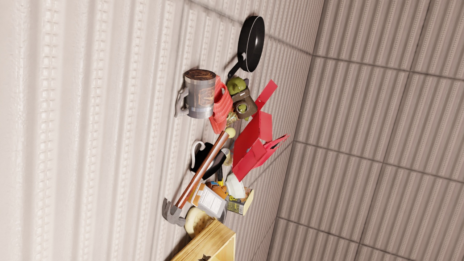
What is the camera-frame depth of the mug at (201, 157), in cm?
101.7
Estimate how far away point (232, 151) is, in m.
1.301
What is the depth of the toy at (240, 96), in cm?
114.3
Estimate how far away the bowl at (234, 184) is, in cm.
139.2
